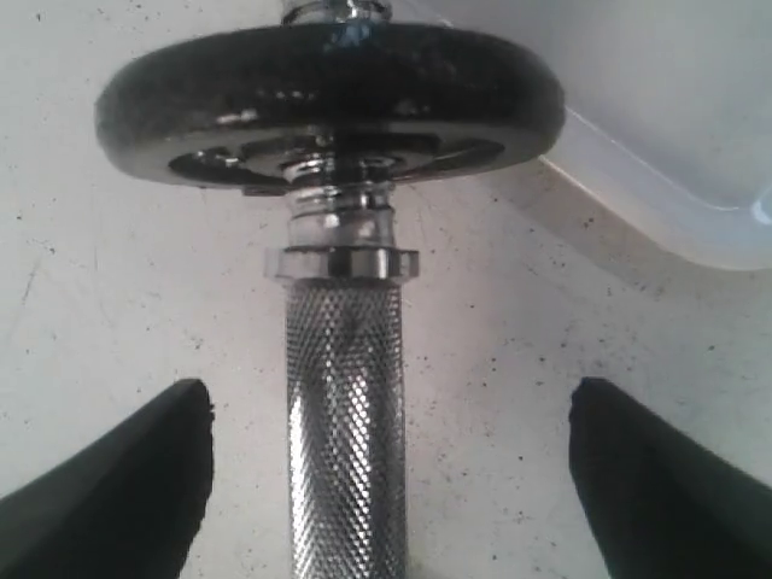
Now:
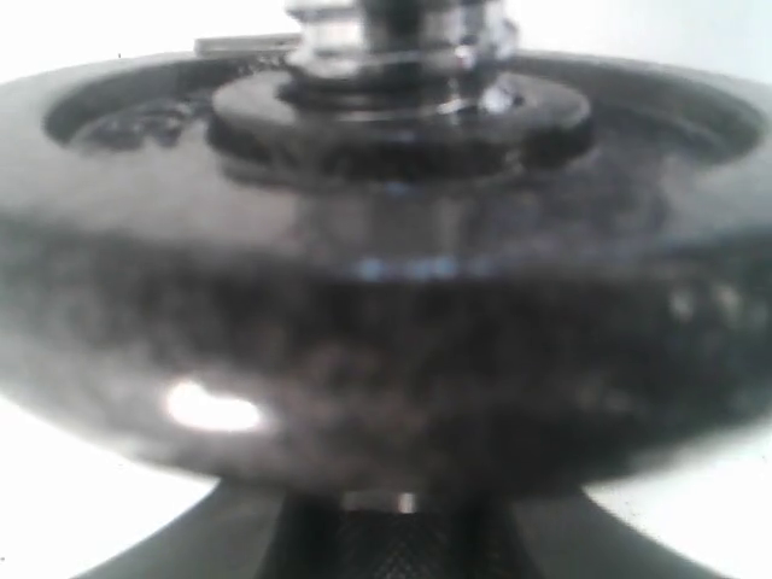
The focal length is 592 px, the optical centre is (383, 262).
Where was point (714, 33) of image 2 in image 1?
out of view
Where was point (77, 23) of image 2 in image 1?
out of view
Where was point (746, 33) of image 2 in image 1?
out of view
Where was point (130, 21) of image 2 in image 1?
out of view
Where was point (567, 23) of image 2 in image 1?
out of view
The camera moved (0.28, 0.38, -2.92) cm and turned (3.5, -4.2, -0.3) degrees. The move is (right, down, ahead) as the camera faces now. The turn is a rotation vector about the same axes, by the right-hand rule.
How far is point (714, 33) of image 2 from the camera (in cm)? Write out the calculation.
In image 1: out of view, so can't triangulate
Depth ~ 19.3 cm
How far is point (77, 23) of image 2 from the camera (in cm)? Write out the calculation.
In image 1: out of view, so can't triangulate
Depth ~ 22.2 cm
